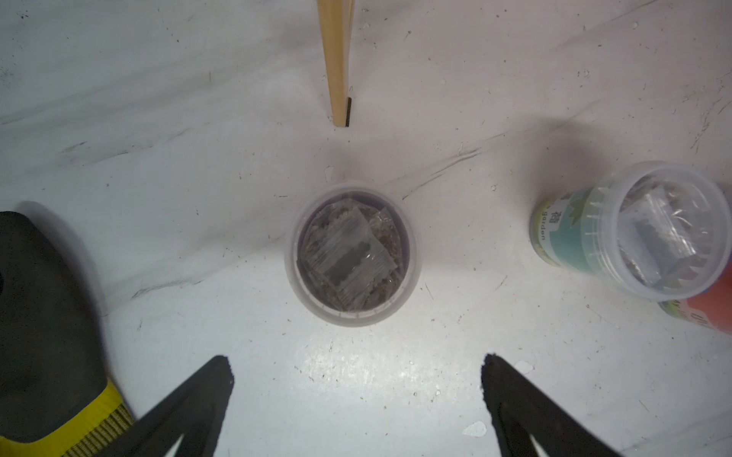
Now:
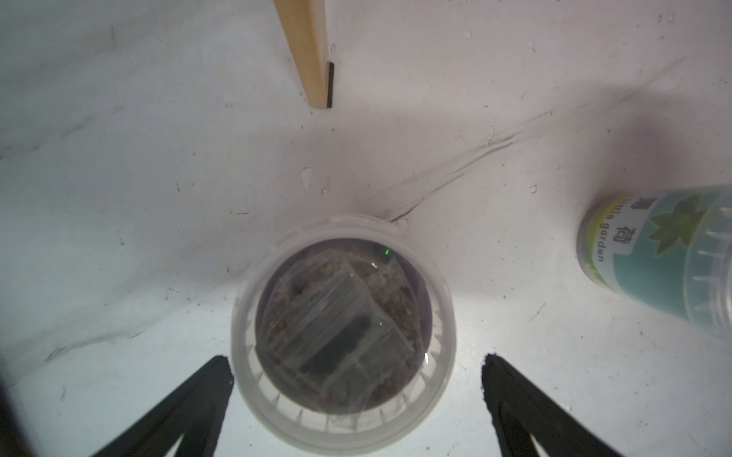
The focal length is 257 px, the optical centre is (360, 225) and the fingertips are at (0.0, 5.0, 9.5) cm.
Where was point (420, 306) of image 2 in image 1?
[402, 242]
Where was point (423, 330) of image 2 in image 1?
[404, 258]
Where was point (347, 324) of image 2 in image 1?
[355, 246]
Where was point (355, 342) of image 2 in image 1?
[360, 259]
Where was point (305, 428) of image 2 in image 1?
[327, 312]
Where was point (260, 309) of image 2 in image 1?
[301, 238]
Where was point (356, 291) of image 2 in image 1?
[361, 225]
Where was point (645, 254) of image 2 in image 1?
[566, 227]
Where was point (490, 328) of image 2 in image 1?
[464, 294]
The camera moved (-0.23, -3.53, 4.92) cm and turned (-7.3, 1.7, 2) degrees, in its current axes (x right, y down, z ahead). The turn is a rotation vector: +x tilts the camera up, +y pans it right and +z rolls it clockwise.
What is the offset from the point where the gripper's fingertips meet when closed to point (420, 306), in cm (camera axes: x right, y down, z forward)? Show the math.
Same point in image 1: (402, 242)
Lens distortion: small
With the camera's turn undone = (402, 242) rotated by (7.3, -1.7, -2) degrees = (394, 208)
Shift in y = 208 − 306 = -98 px
Pixels from centre = 208 − 225 = -17 px
Depth = (focal length × move down − pixels from centre × move ahead) / shift = (257 × (-3.53) − (-17) × 4.92) / (-98) = (-907.21 − (-83.64)) / (-98) = -823.57 / (-98) = 8.4 cm
Right of the camera ≈ 2.0 cm
Down from the camera ≈ 2.5 cm
From the fingertips = (right, down, depth) − fingertips = (2.0, 2.5, 8.4) − (0.0, 5.0, 9.5) = (2.0, -2.5, -1.1) cm
Would closing now pinch that exact spot? no
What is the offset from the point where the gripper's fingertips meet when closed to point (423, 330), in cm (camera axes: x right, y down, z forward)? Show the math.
Same point in image 1: (404, 258)
Lens distortion: small
With the camera's turn undone = (404, 258) rotated by (7.3, -1.7, -2) degrees = (396, 224)
Shift in y = 224 − 330 = -106 px
Pixels from centre = 224 − 225 = -1 px
Depth = (focal length × move down − pixels from centre × move ahead) / shift = (257 × (-3.53) − (-1) × 4.92) / (-106) = (-907.21 − (-4.92)) / (-106) = -902.29 / (-106) = 8.5 cm
Right of the camera ≈ 2.1 cm
Down from the camera ≈ 3.3 cm
From the fingertips = (right, down, depth) − fingertips = (2.1, 3.3, 8.5) − (0.0, 5.0, 9.5) = (2.1, -1.7, -1.0) cm
Would closing now pinch that exact spot? no
